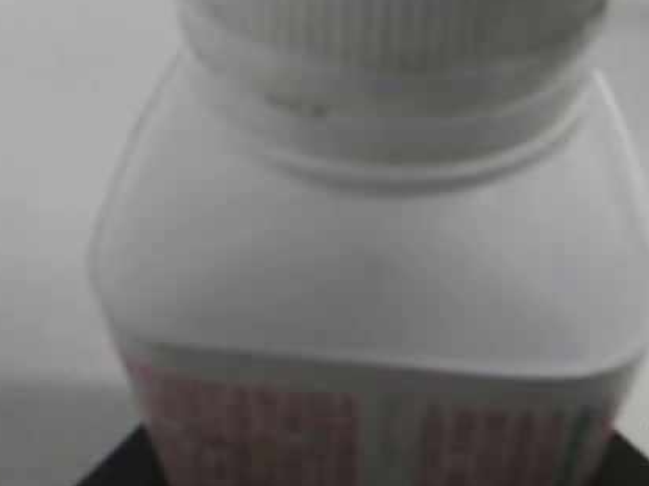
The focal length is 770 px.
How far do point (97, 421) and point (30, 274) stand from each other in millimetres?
43

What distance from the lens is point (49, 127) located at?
21.2 centimetres

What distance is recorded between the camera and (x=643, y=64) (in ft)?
0.822

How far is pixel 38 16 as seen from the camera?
0.253 m

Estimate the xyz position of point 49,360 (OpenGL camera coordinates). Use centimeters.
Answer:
(-5.5, -2.3, -16.0)

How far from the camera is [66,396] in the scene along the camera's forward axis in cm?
15.4

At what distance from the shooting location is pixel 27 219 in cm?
18.7

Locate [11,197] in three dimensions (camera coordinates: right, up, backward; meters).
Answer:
(-0.077, 0.011, -0.192)

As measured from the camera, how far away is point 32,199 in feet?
0.630

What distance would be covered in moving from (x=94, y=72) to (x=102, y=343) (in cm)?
10.1

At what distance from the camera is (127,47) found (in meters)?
0.241

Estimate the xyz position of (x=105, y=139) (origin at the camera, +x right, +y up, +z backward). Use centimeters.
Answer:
(-5.9, 2.8, -20.9)

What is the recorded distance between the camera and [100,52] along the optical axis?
0.238 m

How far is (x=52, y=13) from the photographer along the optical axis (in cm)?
25.5

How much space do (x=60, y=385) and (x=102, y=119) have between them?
86mm

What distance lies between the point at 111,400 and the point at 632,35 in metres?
0.213
